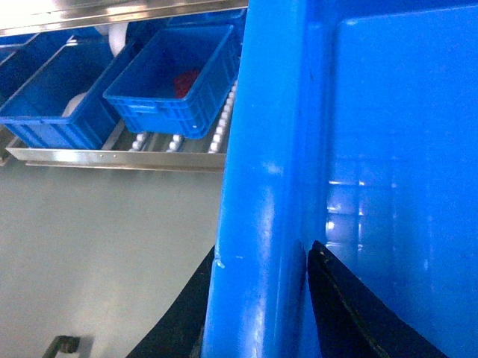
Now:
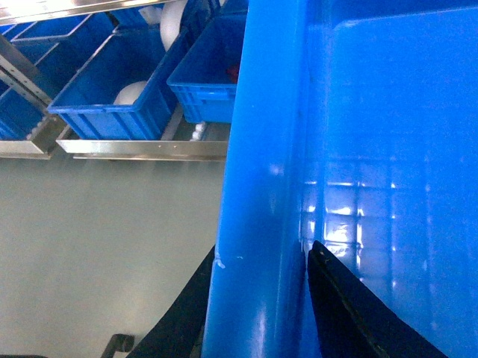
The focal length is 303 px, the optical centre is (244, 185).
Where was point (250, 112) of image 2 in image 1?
moved
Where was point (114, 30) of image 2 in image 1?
[69, 40]
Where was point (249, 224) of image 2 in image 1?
moved
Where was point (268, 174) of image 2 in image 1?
moved
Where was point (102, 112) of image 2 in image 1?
[41, 123]
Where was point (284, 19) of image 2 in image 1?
moved
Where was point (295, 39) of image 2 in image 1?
moved
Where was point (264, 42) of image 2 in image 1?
moved
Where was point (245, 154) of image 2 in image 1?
moved
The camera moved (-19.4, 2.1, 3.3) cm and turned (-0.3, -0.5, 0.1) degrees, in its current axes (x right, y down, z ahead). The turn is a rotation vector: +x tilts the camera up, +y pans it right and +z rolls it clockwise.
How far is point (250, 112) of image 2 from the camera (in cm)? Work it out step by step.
Same point in image 1: it moved, so can't triangulate
Depth by eye ≈ 7.2 cm
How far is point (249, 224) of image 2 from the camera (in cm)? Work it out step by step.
Same point in image 1: it moved, so can't triangulate
Depth by eye ≈ 7.1 cm
